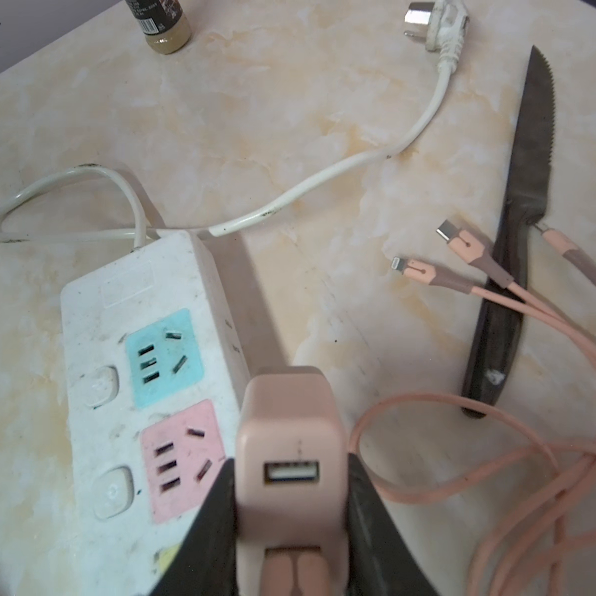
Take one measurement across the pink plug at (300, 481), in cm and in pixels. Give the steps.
Real size ≈ 2.5 cm
Opposite edges: (235, 482), (347, 481)
Size in pixels = √((347 − 235)² + (482 − 481)²) = 112 px
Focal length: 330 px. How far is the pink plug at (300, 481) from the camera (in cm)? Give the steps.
Depth = focal length × real size ÷ size in pixels = 330 × 2.5 ÷ 112 = 7.4 cm
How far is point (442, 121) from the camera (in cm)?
20.7
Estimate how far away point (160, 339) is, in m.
0.155
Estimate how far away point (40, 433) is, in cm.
18.2
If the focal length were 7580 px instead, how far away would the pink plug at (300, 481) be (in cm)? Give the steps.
Depth = focal length × real size ÷ size in pixels = 7580 × 2.5 ÷ 112 = 169.2 cm
